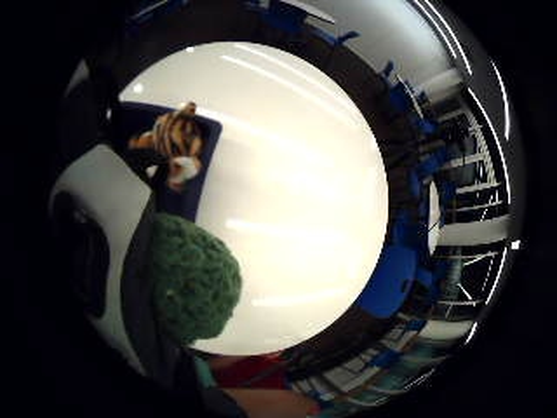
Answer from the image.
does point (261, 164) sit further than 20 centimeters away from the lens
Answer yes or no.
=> Yes
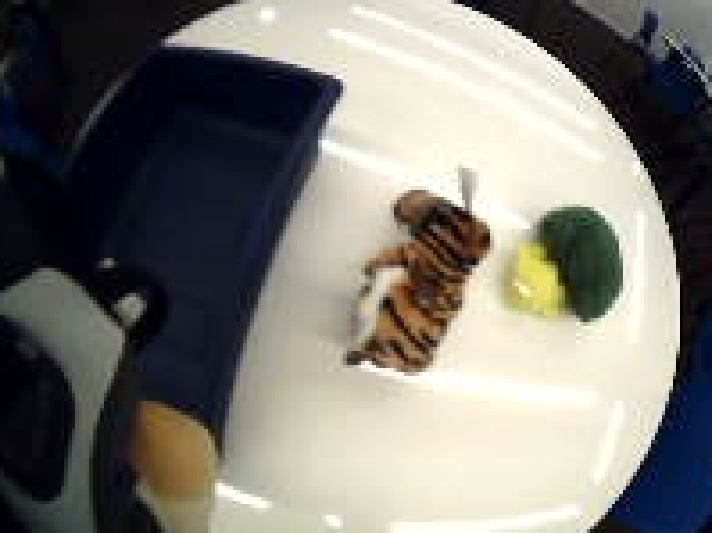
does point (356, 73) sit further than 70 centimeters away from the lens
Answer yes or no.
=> No
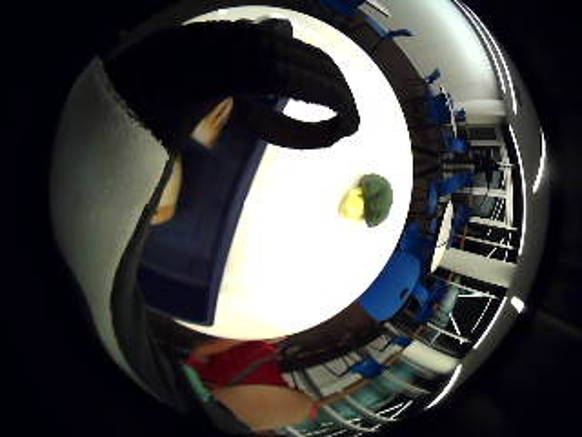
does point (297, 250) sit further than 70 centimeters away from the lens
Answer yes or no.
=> No
